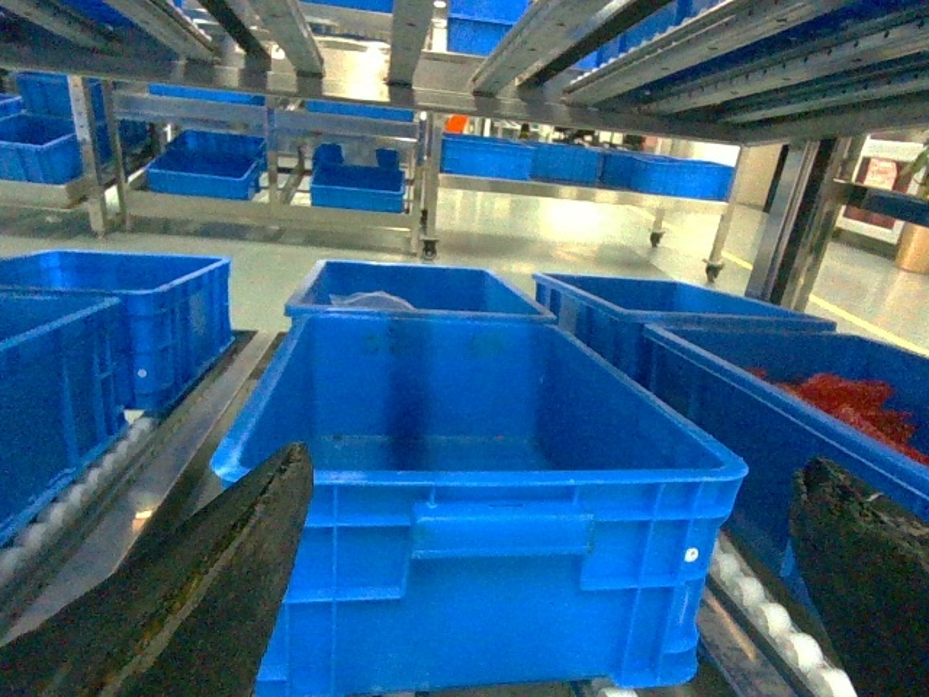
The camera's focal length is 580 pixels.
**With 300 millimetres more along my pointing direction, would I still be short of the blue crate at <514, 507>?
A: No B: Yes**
A: No

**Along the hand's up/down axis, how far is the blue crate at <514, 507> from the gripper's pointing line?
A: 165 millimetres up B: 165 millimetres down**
B: 165 millimetres down

